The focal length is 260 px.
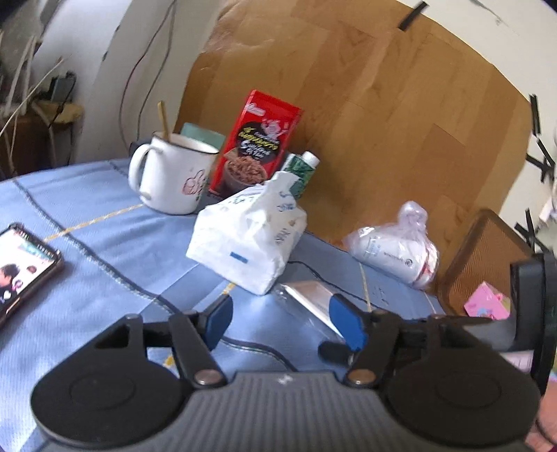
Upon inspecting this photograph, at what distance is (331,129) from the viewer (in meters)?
0.46

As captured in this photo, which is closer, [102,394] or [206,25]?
[102,394]

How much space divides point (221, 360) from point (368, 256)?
33.9cm

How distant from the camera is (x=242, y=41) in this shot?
0.40 meters

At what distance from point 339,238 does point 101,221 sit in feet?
1.42

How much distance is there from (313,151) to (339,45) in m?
0.23

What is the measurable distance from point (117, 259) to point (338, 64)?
0.48m

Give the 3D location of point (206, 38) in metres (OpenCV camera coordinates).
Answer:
(-0.167, -0.428, 0.412)

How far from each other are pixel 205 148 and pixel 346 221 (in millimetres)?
317

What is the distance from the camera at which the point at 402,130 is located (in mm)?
440

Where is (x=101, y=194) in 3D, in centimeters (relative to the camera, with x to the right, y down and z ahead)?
(-21.7, -5.3, 24.9)

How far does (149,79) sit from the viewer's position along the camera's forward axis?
0.45 m

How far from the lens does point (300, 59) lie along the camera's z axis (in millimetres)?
412

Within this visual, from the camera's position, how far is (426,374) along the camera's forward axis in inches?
2.12

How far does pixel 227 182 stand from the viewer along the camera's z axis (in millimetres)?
389

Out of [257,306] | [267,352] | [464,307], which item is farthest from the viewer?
[464,307]

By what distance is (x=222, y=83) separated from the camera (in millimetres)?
439

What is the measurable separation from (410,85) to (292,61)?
9.34 inches

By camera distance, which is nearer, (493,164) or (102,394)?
(102,394)

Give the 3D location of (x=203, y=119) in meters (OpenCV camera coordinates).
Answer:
(-0.166, -0.244, 0.472)

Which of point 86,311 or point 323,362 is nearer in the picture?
point 86,311

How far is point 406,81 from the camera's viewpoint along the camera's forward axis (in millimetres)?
401

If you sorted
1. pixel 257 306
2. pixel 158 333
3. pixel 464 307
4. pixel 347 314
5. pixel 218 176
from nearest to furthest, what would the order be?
pixel 158 333, pixel 347 314, pixel 257 306, pixel 218 176, pixel 464 307
